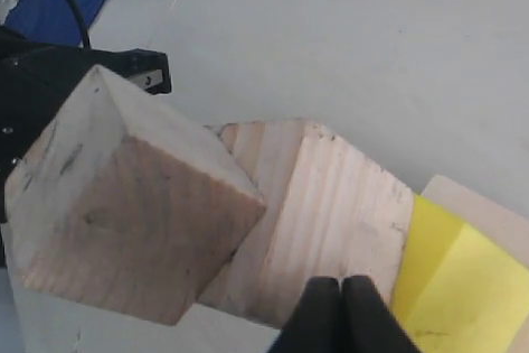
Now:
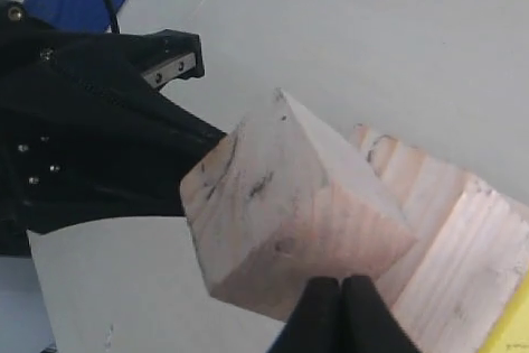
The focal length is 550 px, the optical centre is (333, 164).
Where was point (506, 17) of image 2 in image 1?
[464, 0]
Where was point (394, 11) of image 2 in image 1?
[356, 1]
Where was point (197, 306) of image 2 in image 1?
hidden
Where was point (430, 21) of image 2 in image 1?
[391, 9]
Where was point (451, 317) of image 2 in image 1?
hidden
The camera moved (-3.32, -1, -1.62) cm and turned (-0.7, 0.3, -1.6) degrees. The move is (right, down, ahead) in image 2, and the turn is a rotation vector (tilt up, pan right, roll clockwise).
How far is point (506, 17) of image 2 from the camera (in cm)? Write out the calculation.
In image 1: (464, 0)
Lens distortion: small
Corrected for the turn = (464, 0) rotated by (0.7, -0.3, 1.6) degrees = (466, -3)
Disparity in x = 466 − 506 = -40 px
Pixels from centre = 466 − 333 = 133 px
Depth = (focal length × move right − pixels from centre × move ahead) ÷ disparity = (550 × (-3.32) − 133 × (-1.62)) ÷ (-40) = (-1826 − (-215.46)) ÷ (-40) = -1610.54 ÷ (-40) = 40.3 cm
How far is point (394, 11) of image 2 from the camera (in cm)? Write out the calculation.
In image 1: (356, 1)
Lens distortion: small
Corrected for the turn = (356, 1) rotated by (0.7, -0.3, 1.6) degrees = (358, -6)
Disparity in x = 358 − 394 = -36 px
Pixels from centre = 358 − 333 = 25 px
Depth = (focal length × move right − pixels from centre × move ahead) ÷ disparity = (550 × (-3.32) − 25 × (-1.62)) ÷ (-36) = (-1826 − (-40.5)) ÷ (-36) = -1785.5 ÷ (-36) = 49.6 cm
